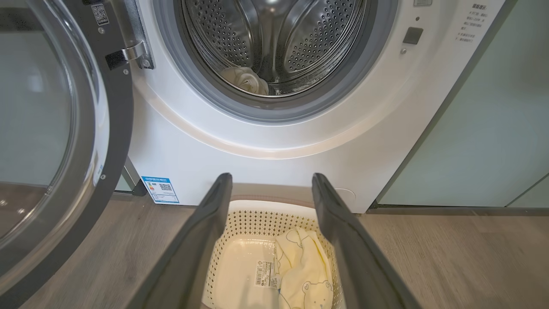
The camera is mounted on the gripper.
Tell me if the spot at pixel [188, 85] is farther away than the open door at [56, 142]. Answer yes or no.
yes
does the camera sit more than 60 cm from the spot at pixel [494, 57]
Answer yes or no.
no
Compute the depth of the spot at pixel [415, 60] in camera coordinates. A rough figure will do.
31 cm
Can you tell how far the spot at pixel [290, 161] is from the camera? A rough figure will do.
45 cm
